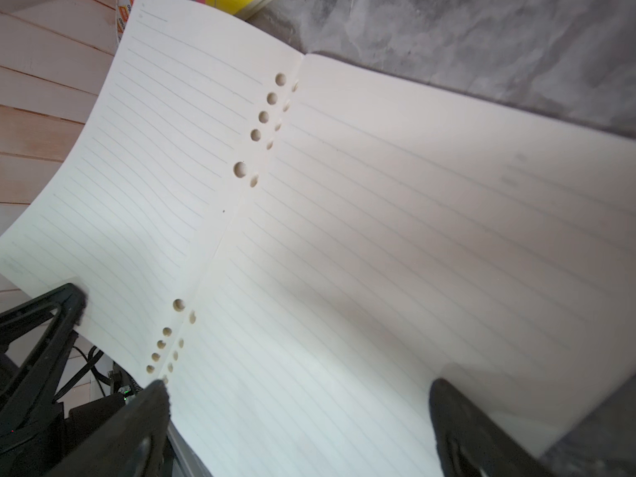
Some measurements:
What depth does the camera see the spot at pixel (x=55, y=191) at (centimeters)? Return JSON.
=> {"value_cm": 18.0}
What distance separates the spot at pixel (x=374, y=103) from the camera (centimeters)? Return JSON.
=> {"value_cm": 11.3}
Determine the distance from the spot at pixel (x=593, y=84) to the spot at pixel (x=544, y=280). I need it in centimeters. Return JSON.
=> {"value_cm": 4.9}
